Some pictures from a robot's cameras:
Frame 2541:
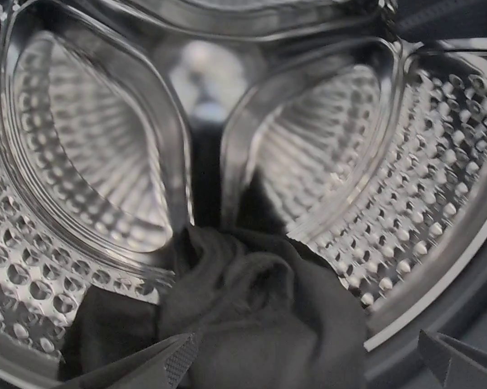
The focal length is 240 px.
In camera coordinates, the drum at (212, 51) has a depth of 0.21 m.
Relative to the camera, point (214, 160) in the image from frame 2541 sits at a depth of 0.26 m.
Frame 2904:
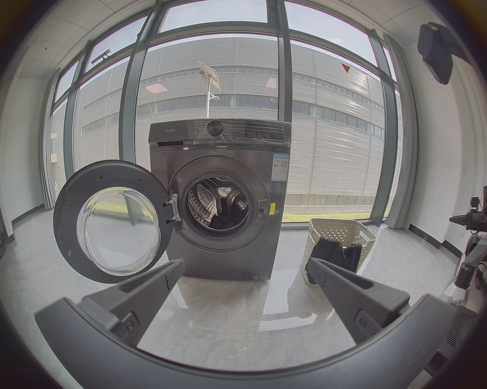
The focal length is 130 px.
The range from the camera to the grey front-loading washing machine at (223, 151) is 0.49 m.
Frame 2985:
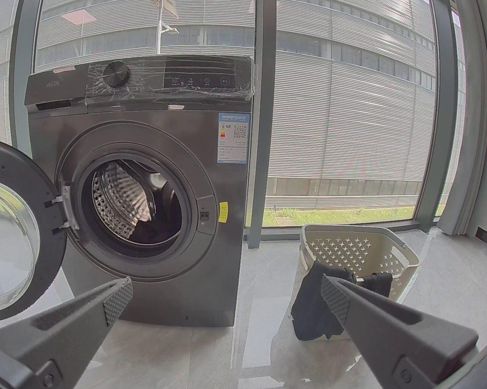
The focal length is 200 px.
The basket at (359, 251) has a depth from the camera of 0.76 m.
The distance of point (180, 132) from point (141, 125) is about 0.09 m.
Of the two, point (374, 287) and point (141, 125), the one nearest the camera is point (141, 125).
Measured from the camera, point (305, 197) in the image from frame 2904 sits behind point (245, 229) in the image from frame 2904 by 0.67 m.
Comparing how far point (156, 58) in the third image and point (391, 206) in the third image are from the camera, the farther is point (391, 206) in the third image.
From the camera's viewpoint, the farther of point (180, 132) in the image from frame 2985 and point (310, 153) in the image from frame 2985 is point (310, 153) in the image from frame 2985.
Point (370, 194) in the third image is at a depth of 1.35 m.
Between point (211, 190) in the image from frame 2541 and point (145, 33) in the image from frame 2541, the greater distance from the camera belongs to point (211, 190) in the image from frame 2541.
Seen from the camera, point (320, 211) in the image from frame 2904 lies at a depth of 1.33 m.
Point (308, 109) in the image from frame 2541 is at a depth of 0.26 m.
